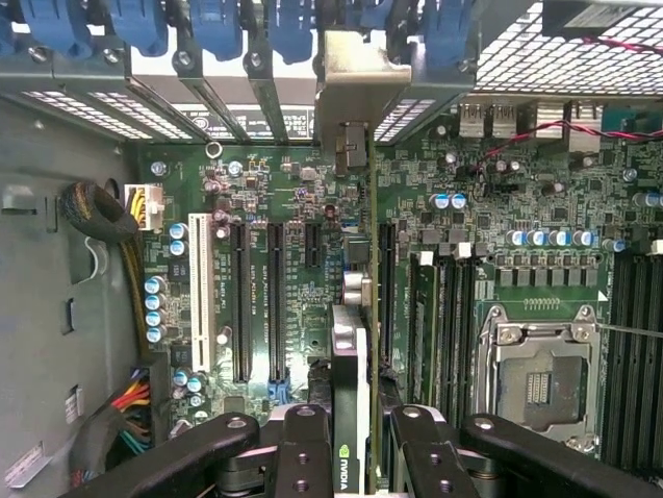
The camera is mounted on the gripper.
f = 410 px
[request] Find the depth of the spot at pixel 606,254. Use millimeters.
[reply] 243 millimeters.
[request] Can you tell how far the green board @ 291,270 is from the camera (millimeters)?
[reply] 233 millimeters.
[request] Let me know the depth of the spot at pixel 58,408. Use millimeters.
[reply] 163 millimeters.
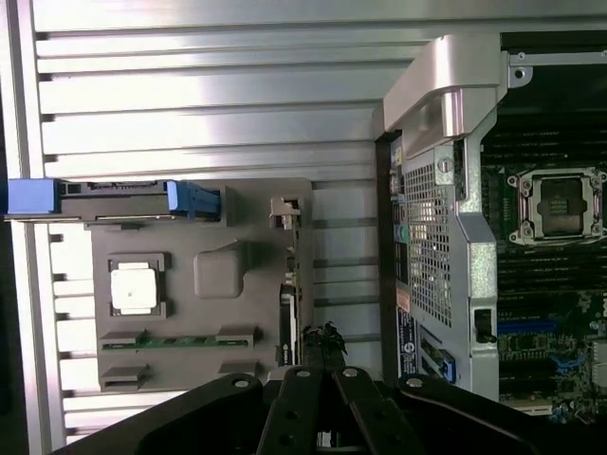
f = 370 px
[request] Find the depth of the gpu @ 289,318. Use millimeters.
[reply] 300 millimeters.
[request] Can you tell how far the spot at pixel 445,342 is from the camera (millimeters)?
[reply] 252 millimeters.
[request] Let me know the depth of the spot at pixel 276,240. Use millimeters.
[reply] 374 millimeters.
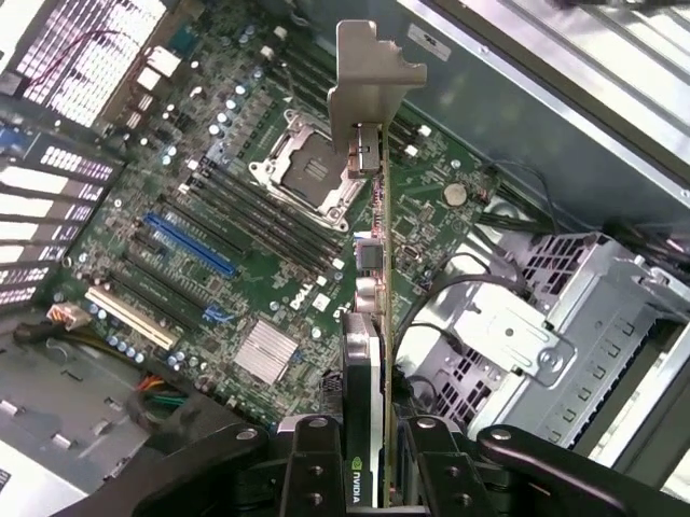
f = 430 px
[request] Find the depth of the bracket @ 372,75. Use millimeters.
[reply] 121 millimeters.
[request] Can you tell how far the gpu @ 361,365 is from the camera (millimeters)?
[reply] 130 millimeters.
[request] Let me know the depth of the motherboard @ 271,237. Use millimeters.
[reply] 375 millimeters.
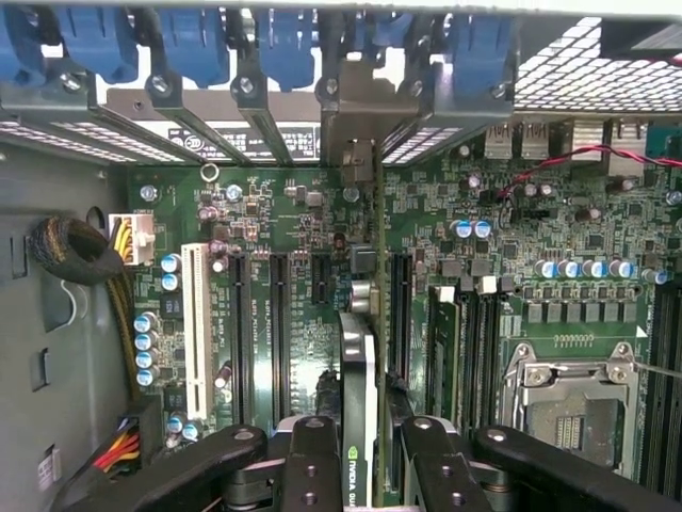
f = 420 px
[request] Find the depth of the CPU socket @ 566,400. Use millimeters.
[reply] 225 millimeters.
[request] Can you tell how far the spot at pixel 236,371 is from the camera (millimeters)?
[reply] 216 millimeters.
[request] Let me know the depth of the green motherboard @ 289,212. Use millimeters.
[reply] 211 millimeters.
